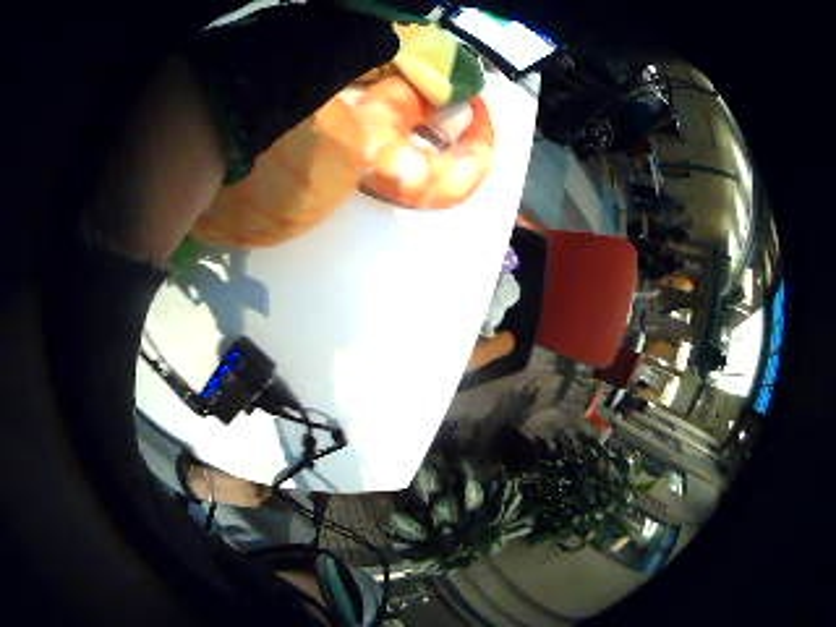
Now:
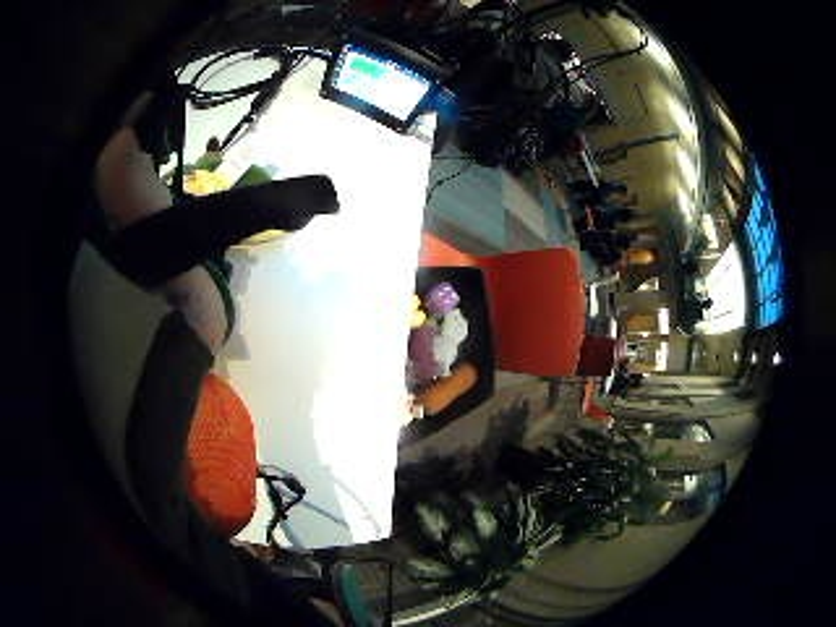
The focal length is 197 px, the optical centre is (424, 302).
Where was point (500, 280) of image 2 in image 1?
[560, 258]
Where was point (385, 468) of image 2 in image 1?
[437, 413]
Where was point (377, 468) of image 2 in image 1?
[430, 412]
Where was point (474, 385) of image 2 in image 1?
[510, 354]
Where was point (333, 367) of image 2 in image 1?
[425, 289]
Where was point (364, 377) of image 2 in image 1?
[452, 308]
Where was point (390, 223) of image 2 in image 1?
[503, 159]
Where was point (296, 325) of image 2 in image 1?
[398, 233]
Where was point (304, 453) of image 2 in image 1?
[363, 383]
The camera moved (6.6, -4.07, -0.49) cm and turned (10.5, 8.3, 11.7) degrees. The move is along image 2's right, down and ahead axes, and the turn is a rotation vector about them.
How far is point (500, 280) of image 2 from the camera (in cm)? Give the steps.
Same point in image 1: (560, 258)
Lens distortion: too large to triangulate
Depth by eye ≈ 62.7 cm
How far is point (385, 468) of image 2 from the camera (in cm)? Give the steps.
Same point in image 1: (437, 413)
Lens distortion: too large to triangulate
Depth by eye ≈ 19.8 cm
